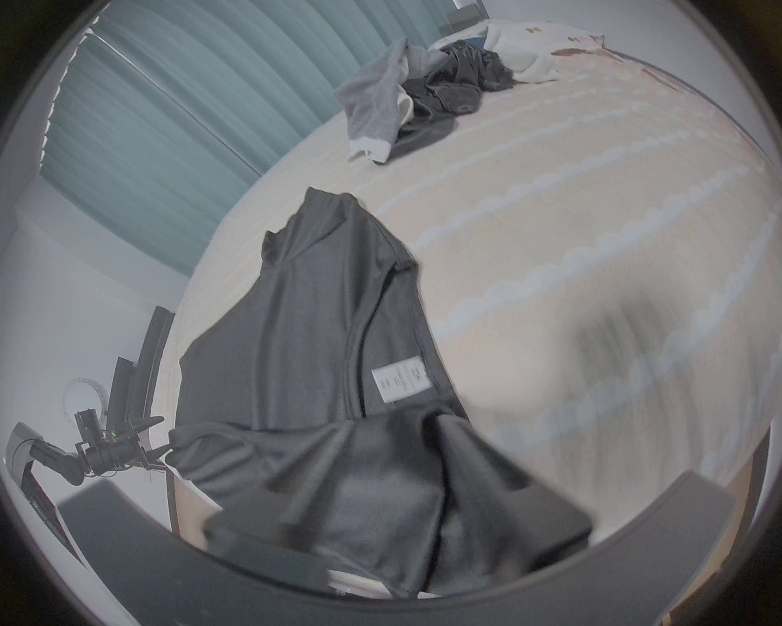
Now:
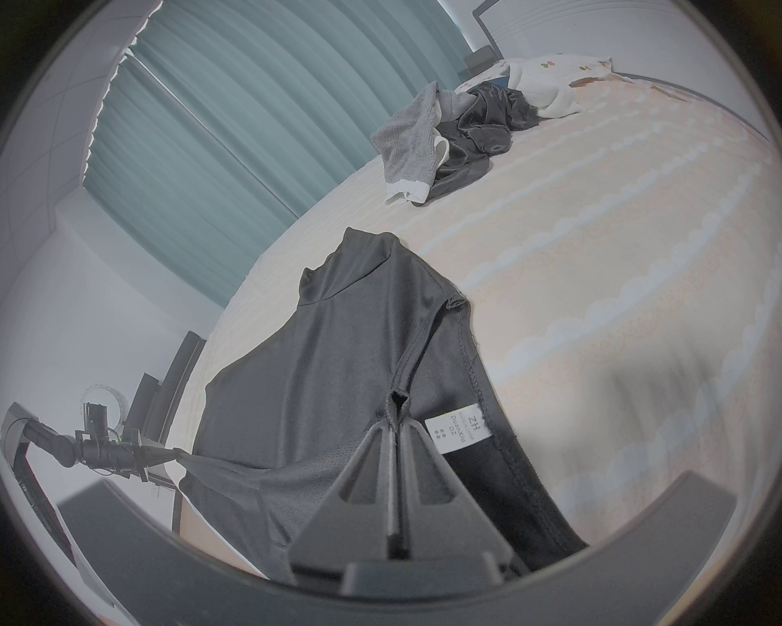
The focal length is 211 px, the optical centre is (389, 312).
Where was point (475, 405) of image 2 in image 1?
[418, 358]
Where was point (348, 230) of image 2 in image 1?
[310, 190]
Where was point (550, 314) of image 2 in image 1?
[491, 276]
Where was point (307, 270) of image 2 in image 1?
[269, 233]
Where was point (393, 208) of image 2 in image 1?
[355, 167]
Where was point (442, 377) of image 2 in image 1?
[390, 333]
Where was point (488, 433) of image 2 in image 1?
[428, 384]
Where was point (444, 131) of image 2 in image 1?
[410, 89]
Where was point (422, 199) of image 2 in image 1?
[383, 158]
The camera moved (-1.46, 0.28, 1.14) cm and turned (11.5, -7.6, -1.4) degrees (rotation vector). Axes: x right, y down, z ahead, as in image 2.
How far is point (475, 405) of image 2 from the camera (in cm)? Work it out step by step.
Match in image 1: (418, 358)
Lens distortion: too large to triangulate
Depth by eye ≈ 10.8 cm
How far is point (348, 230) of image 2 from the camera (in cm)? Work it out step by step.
Match in image 1: (310, 190)
Lens distortion: too large to triangulate
Depth by eye ≈ 36.4 cm
